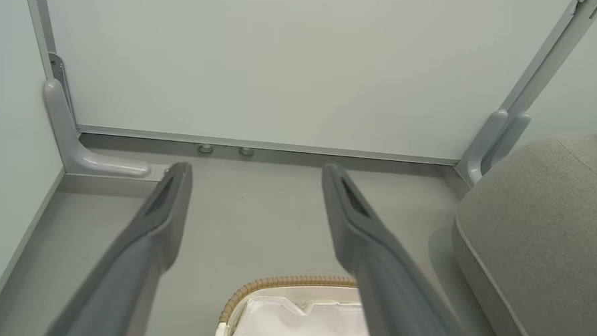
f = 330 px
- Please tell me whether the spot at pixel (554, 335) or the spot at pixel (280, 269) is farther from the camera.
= spot at pixel (280, 269)
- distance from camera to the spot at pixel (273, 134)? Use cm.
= 74.2
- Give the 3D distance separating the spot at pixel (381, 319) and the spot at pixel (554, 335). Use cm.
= 54.4
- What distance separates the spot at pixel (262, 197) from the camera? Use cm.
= 73.0
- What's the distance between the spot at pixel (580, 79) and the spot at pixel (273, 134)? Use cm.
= 70.5
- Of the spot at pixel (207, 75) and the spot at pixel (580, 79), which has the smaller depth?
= spot at pixel (207, 75)
